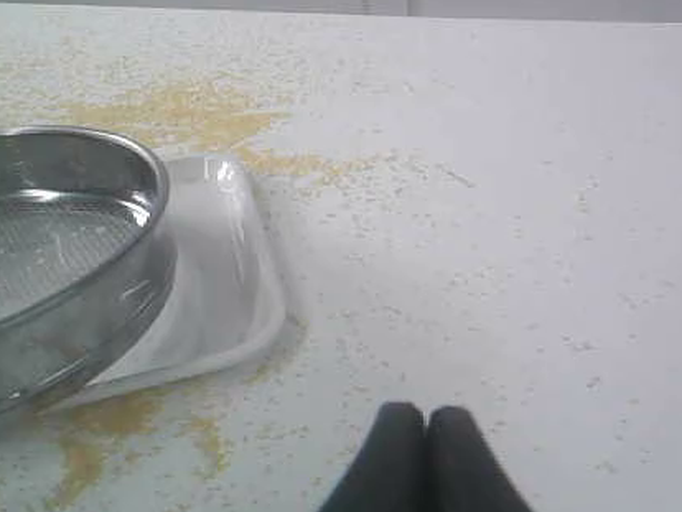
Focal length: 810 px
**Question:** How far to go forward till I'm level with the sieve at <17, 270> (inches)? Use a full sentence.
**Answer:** The approach depth from the fingertips to the sieve at <17, 270> is about 11.4 in.

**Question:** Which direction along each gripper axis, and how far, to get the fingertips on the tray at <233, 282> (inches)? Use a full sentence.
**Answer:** The hand-frame displacement from the fingertips to the tray at <233, 282> is 3.7 in left, 3.5 in down and 11.1 in forward.

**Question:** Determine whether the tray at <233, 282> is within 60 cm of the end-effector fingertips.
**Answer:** yes

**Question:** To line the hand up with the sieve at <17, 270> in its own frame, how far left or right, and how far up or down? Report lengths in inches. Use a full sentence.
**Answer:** To center the sieve at <17, 270> on the tool axis, the gripper moves 8.1 in left and 3.4 in down.

